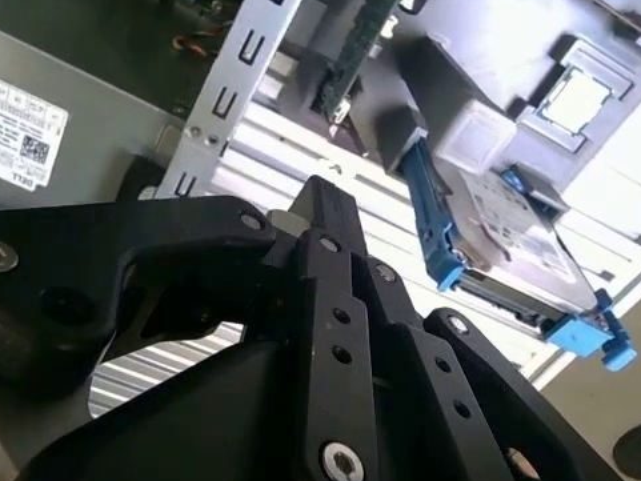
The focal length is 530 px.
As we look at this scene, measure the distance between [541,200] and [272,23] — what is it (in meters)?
0.266

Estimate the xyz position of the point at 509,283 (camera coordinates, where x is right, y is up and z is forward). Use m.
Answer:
(0.090, -0.020, 0.254)

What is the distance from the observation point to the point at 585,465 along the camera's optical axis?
0.087 metres

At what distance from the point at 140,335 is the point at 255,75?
0.112 metres

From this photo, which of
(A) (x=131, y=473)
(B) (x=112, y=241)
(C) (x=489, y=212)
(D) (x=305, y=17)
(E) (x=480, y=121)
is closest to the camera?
(A) (x=131, y=473)

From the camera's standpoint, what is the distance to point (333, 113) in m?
0.279

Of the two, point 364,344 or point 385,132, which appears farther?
point 385,132

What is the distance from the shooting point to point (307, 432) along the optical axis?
0.065 m

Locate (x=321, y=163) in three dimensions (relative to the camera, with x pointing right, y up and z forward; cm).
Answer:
(0.1, 5.7, 38.5)

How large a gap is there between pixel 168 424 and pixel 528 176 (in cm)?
35.3

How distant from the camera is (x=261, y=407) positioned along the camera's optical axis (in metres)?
0.075

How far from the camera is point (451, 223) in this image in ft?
0.862

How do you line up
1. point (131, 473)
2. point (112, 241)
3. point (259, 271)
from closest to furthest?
point (131, 473) < point (112, 241) < point (259, 271)

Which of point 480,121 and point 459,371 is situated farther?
point 480,121

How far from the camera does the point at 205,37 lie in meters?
0.276

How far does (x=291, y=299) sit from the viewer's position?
10.1cm

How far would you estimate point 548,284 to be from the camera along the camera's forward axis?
0.270 m

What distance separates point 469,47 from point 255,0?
20.9cm

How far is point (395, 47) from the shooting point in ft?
1.092

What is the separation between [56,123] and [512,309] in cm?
22.3

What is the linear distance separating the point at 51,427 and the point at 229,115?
0.456ft

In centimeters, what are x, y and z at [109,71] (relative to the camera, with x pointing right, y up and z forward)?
(-8.3, 6.7, 20.3)
